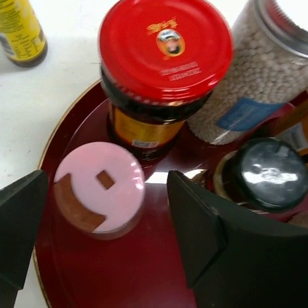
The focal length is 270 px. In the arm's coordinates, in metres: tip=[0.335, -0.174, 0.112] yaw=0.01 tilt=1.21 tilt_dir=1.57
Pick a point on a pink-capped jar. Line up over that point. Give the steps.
Pink-capped jar: pixel (99, 188)
Spot straight below the gripper: (105, 177)
Error right in the image ≈ -0.002 m
Error up in the image ≈ -0.009 m
Image right, in the arm's axes = (cos(yaw), sin(yaw)) = (cos(0.01), sin(0.01)) = (1.000, 0.010)
Image up, in the arm's axes = (-sin(yaw), cos(yaw)) = (-0.010, 1.000)
Move = error right × image right + error up × image up = -0.002 × (1.000, 0.010) + (-0.009) × (-0.010, 1.000) = (-0.002, -0.009) m
Goal = tip + move = (0.335, -0.174) + (-0.002, -0.009) = (0.333, -0.183) m
Distance to move = √((-0.002)² + (-0.009)²) = 0.009 m
Already lined up (within 0.02 m)? 0.009 < 0.02, so yes
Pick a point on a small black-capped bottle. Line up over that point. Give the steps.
Small black-capped bottle: pixel (261, 173)
Spot straight below the gripper: (105, 177)
Error right in the image ≈ 0.082 m
Error up in the image ≈ -0.001 m
Image right, in the arm's axes = (cos(yaw), sin(yaw)) = (cos(0.01), sin(0.01)) = (1.000, 0.010)
Image up, in the arm's axes = (-sin(yaw), cos(yaw)) = (-0.010, 1.000)
Move = error right × image right + error up × image up = 0.082 × (1.000, 0.010) + (-0.001) × (-0.010, 1.000) = (0.082, 0.000) m
Goal = tip + move = (0.335, -0.174) + (0.082, 0.000) = (0.417, -0.174) m
Distance to move = √(0.082² + 0.000²) = 0.082 m
Already lined up (within 0.02 m)? 0.082 ≥ 0.02, so no
